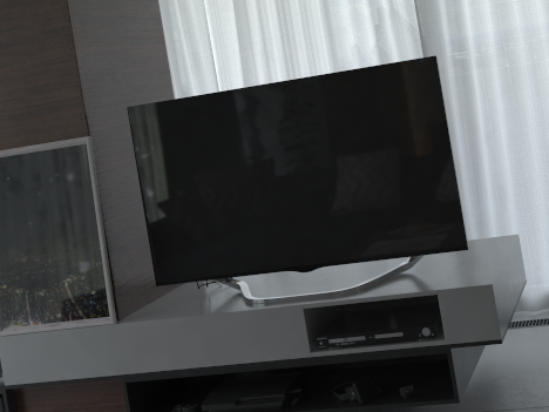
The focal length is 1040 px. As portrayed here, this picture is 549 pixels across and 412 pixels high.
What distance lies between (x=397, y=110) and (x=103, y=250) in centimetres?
121

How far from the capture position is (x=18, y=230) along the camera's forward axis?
161 inches

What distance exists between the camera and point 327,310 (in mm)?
3984

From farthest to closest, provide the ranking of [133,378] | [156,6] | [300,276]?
[156,6]
[300,276]
[133,378]

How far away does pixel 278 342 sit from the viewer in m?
3.78

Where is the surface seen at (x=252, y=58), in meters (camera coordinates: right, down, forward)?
(-0.11, -0.75, 5.28)

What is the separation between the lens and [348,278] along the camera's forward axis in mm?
4027

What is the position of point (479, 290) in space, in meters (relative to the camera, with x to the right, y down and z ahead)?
(0.69, 0.28, 3.51)

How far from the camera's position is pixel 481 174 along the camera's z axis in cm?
498

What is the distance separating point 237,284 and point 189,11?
1810 mm

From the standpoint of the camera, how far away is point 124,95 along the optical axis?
4253mm

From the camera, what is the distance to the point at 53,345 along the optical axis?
4081 millimetres

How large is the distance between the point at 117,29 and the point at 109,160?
1.85 feet

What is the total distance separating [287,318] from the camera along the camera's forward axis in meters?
3.75

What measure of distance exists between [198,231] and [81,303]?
0.50 meters

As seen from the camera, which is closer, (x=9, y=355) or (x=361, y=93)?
(x=361, y=93)

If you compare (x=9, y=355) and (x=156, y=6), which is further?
(x=156, y=6)

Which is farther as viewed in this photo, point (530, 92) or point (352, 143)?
point (530, 92)

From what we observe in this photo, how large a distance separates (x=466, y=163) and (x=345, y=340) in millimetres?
1586

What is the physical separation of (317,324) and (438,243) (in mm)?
530

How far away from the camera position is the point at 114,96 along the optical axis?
164 inches

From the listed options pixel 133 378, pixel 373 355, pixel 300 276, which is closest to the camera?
pixel 373 355

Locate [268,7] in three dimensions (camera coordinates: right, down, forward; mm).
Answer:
(-36, -1011, 5247)
